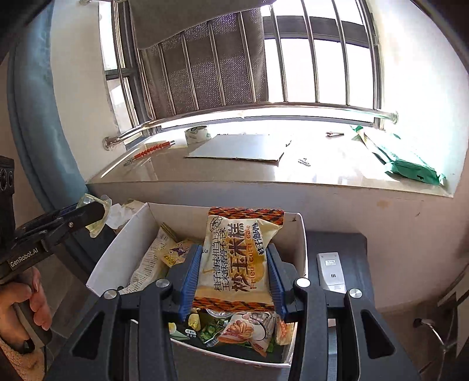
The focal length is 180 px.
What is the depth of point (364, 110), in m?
0.490
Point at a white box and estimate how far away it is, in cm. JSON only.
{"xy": [113, 271], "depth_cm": 24.3}
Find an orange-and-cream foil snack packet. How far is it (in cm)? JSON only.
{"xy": [233, 273], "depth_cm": 10.1}
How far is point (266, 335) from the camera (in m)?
0.175
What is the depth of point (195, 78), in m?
0.631
